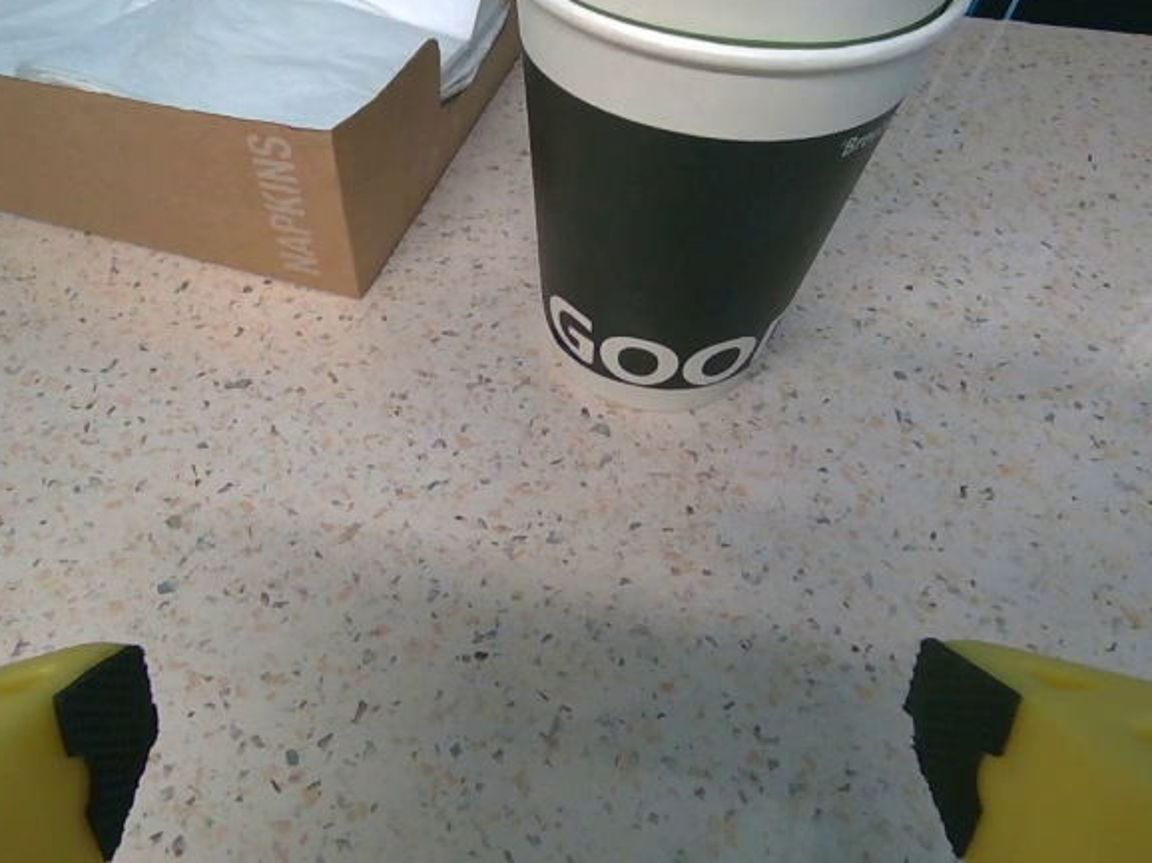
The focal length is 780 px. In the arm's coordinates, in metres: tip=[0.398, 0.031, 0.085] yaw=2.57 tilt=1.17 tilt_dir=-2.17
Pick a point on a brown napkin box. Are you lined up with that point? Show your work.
Brown napkin box: at (178, 168)
Spot straight below the gripper: (512, 826)
Error right in the image ≈ -0.095 m
Error up in the image ≈ 0.159 m
Image right, in the arm's axes = (cos(yaw), sin(yaw)) = (cos(2.57), sin(2.57)) = (-0.841, 0.541)
Image up, in the arm's axes = (-sin(yaw), cos(yaw)) = (-0.541, -0.841)
Move = error right × image right + error up × image up = -0.095 × (-0.841, 0.541) + 0.159 × (-0.541, -0.841) = (-0.006, -0.185) m
New position = tip + move = (0.398, 0.031) + (-0.006, -0.185) = (0.392, -0.154) m
Length of the move = √((-0.006)² + (-0.185)²) = 0.185 m
Lined up (within 0.02 m)? 0.185 ≥ 0.02, so no
